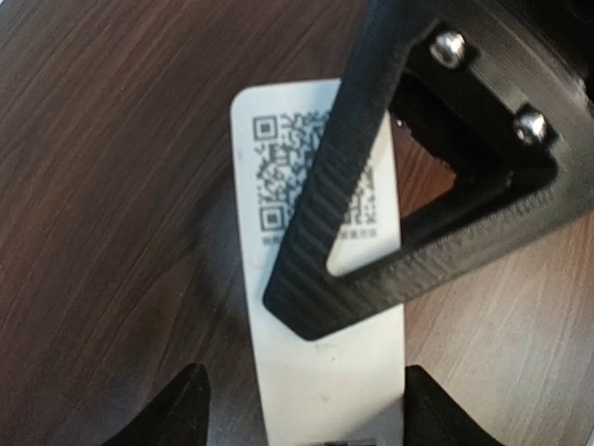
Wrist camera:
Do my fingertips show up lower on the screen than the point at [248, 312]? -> yes
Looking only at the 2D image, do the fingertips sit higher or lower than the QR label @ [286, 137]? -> lower
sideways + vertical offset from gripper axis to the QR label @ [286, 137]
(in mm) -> left 4 mm; up 65 mm
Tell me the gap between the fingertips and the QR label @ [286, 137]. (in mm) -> approximately 66 mm
